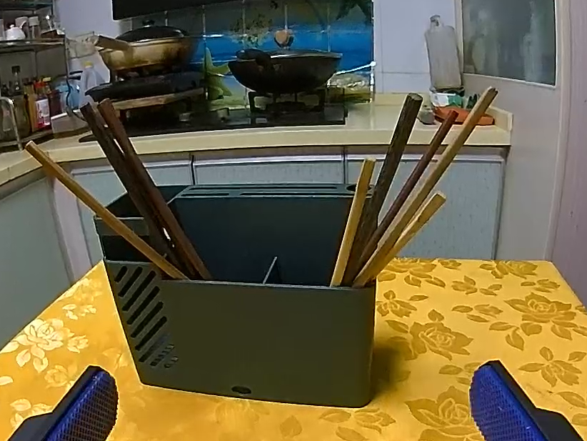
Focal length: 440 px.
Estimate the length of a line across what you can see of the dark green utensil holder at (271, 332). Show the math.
Physical span ~ 17.3 cm
Edge pixels: (234, 187), (237, 396)
Apparent span = sqrt((237 - 234)**2 + (396 - 187)**2) = 209 px
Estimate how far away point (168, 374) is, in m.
0.36
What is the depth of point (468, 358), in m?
0.38
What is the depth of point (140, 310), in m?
0.34
